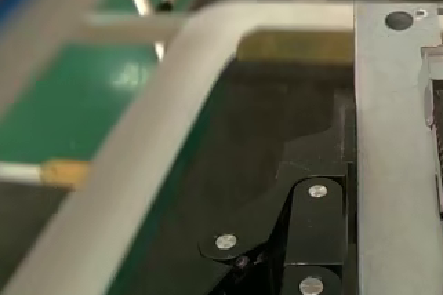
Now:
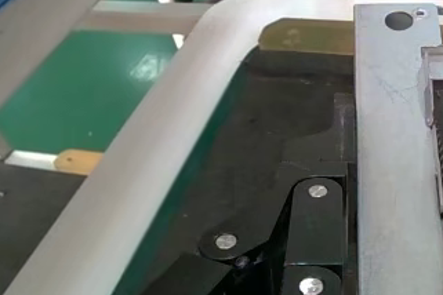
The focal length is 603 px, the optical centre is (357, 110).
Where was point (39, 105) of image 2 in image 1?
[20, 118]
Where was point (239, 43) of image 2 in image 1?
[219, 51]
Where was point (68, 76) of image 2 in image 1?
[49, 89]
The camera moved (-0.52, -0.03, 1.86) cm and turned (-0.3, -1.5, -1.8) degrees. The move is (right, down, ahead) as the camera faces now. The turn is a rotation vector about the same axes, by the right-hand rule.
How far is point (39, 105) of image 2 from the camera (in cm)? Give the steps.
In image 1: (20, 118)
Lens distortion: small
Corrected for the turn = (20, 118) rotated by (0.3, 1.5, 1.8) degrees = (40, 105)
Shift in x = 40 − 39 = 1 px, too small to triangulate
Estimated depth ≈ 118.2 cm
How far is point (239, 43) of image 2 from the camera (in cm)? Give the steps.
In image 1: (219, 51)
Lens distortion: small
Corrected for the turn = (219, 51) rotated by (0.3, 1.5, 1.8) degrees = (237, 44)
Shift in x = 237 − 239 = -2 px, too small to triangulate
Estimated depth ≈ 53.9 cm
